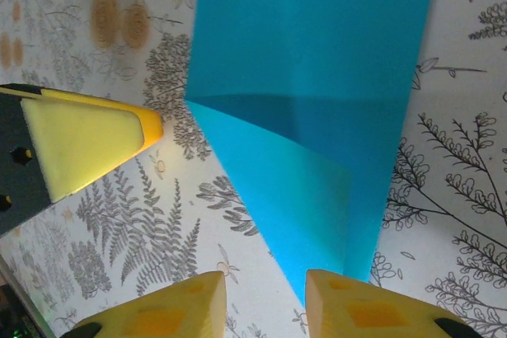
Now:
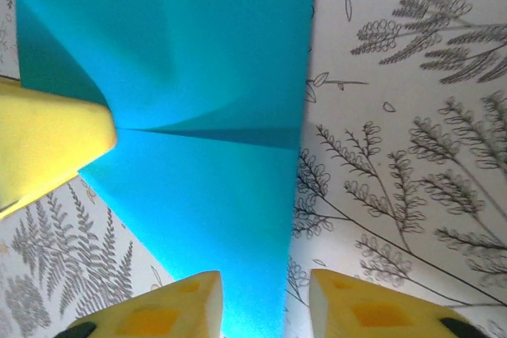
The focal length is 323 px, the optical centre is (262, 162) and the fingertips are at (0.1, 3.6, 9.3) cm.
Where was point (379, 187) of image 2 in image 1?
[488, 182]
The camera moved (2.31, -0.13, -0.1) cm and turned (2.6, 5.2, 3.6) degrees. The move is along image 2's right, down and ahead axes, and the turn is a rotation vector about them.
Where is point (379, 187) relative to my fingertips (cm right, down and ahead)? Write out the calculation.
Same point in image 1: (488, 182)
Lens distortion: small
Corrected for the turn = (488, 182) rotated by (-2.6, -5.2, -3.6) degrees = (449, 183)
Parallax in x = 449 − 379 = 70 px
Pixels from centre = 449 − 262 = 187 px
Depth = (focal length × move right − pixels from centre × move ahead) ÷ parallax = (323 × 2.31 − 187 × (-0.1)) ÷ 70 = (746.13 − (-18.7)) ÷ 70 = 764.83 ÷ 70 = 10.9 cm
Right of the camera = (x − centre x) × depth ÷ focal length = (379 − 262) × 10.9 ÷ 323 = 3.9 cm
Down from the camera = (y − centre y) × depth ÷ focal length = (187 − 162) × 10.9 ÷ 323 = 0.8 cm
Offset = (right, down, depth) − fingertips = (3.9, 0.8, 10.9) − (0.1, 3.6, 9.3) = (3.8, -2.8, 1.6) cm
Between the fingers? no
